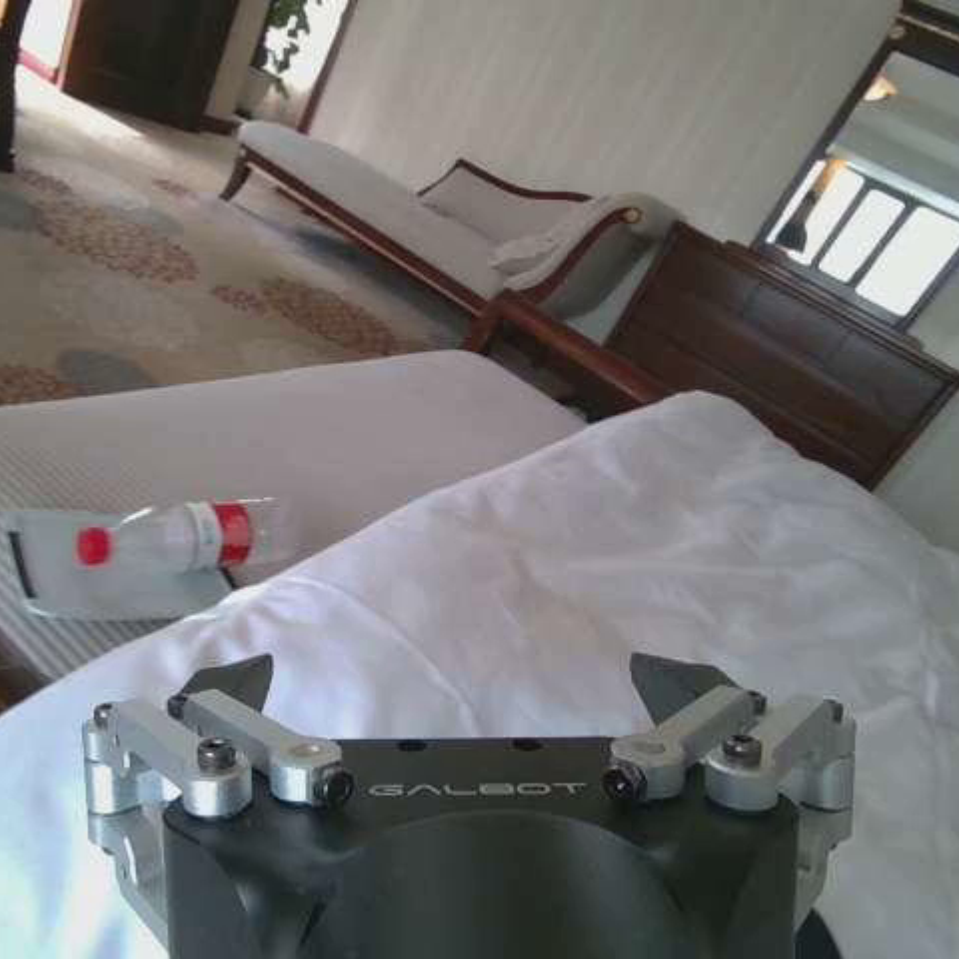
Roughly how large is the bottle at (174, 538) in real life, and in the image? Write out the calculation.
Physical size: about 20.7 cm
Edges: (76, 551), (296, 523)
Size in the image = sqrt((296 - 76)^2 + (551 - 523)^2) = 222 px
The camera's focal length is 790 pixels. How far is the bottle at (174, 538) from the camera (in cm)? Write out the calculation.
Depth = focal length * physical size / size in the image = 790 * 20.7 / 222 = 73.7 cm
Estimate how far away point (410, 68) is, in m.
3.876
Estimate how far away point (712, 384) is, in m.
3.063
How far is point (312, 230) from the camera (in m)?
3.943
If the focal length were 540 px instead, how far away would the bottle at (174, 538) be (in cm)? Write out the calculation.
Depth = focal length * physical size / size in the image = 540 * 20.7 / 222 = 50.4 cm
